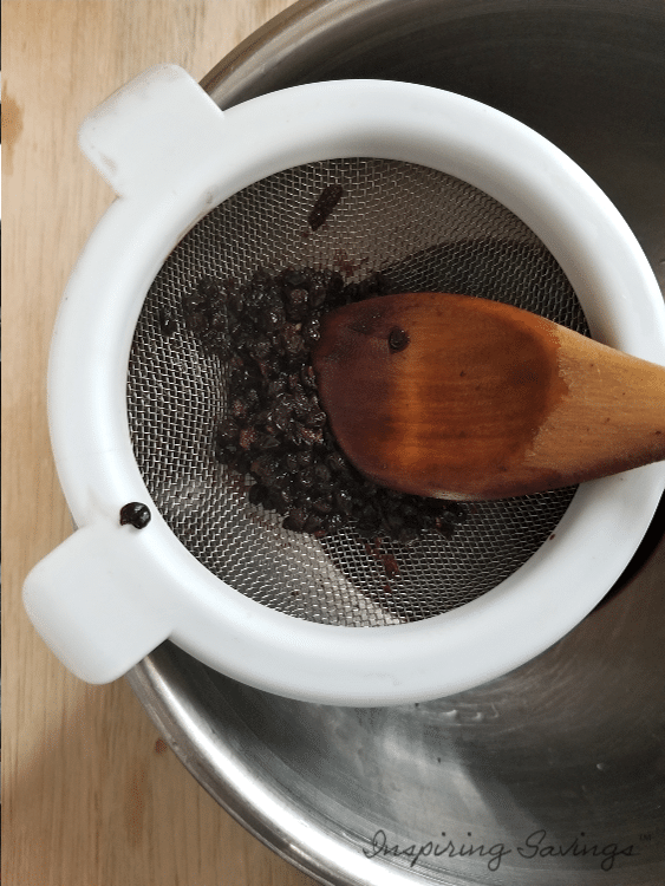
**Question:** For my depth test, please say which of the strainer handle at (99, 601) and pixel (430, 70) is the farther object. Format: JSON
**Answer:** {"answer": "pixel (430, 70)"}

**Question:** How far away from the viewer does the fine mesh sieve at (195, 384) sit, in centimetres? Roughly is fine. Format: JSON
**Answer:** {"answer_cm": 30}

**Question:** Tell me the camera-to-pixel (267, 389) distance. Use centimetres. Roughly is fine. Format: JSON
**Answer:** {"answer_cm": 31}

